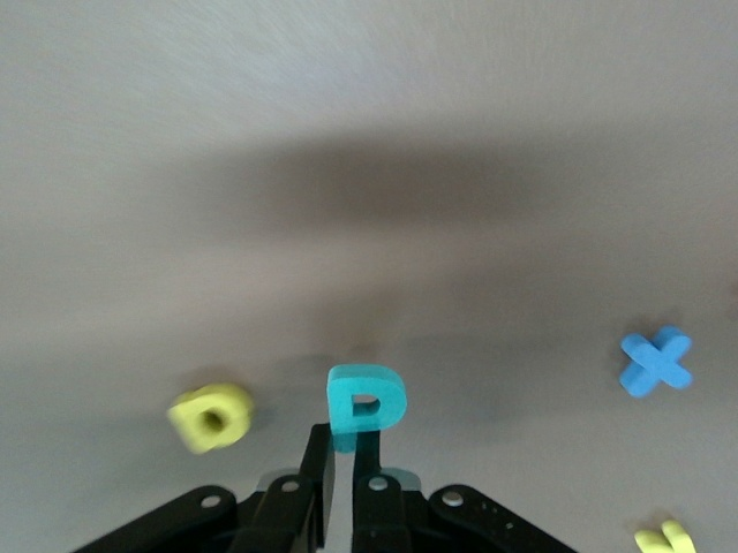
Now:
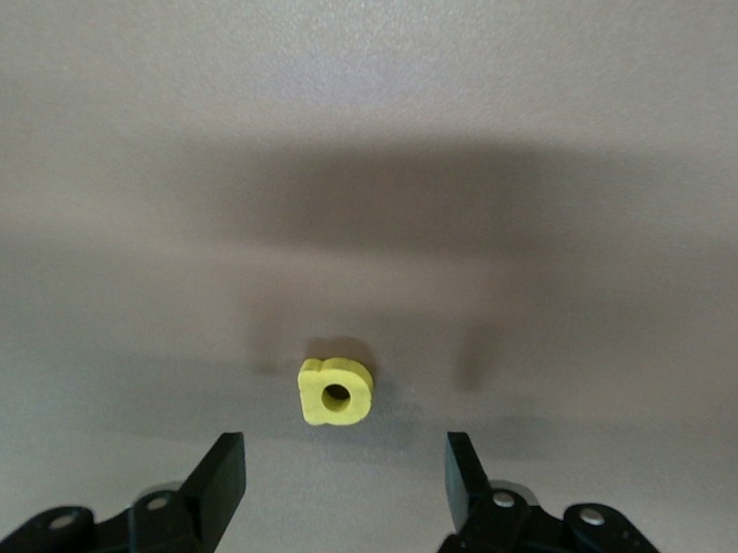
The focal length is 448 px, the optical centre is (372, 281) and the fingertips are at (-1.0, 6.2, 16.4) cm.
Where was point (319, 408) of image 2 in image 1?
[200, 437]
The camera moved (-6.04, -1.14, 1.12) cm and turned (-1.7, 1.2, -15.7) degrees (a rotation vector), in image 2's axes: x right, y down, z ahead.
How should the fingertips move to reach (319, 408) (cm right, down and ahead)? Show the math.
Match in image 1: (200, 437)
Lens distortion: small
Without the rotation = (200, 437) rotated by (1.7, -1.2, 15.7) degrees = (157, 370)
Disparity in x = 157 - 319 = -162 px
Pixels from centre = 157 - 372 = -215 px
Depth = (focal length * move right - pixels from centre * move ahead) / disparity = (448 * (-6.04) - (-215) * 1.12) / (-162) = (-2705.92 - (-240.8)) / (-162) = -2465.12 / (-162) = 15.2 cm
Right of the camera = (x - centre x) * depth / focal length = (319 - 372) * 15.2 / 448 = -1.8 cm
Down from the camera = (y - centre y) * depth / focal length = (408 - 281) * 15.2 / 448 = 4.3 cm
From the fingertips = (right, down, depth) - fingertips = (-1.8, 4.3, 15.2) - (-1.0, 6.2, 16.4) = (-0.8, -1.9, -1.2) cm
Would the fingertips close on that exact spot? no
